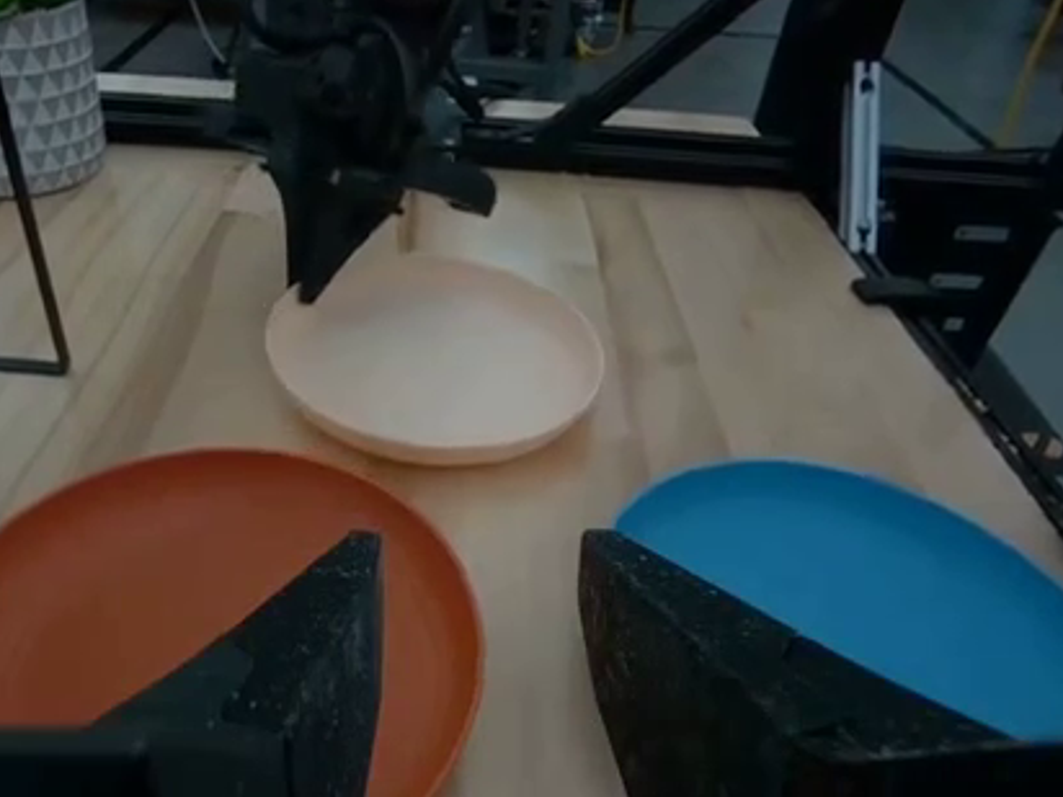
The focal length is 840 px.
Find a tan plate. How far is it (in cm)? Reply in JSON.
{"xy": [442, 359], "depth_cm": 48.2}
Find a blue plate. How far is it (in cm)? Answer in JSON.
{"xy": [832, 548], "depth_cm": 36.7}
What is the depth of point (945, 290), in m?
0.74
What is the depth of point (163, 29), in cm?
346.7
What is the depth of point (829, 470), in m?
0.38
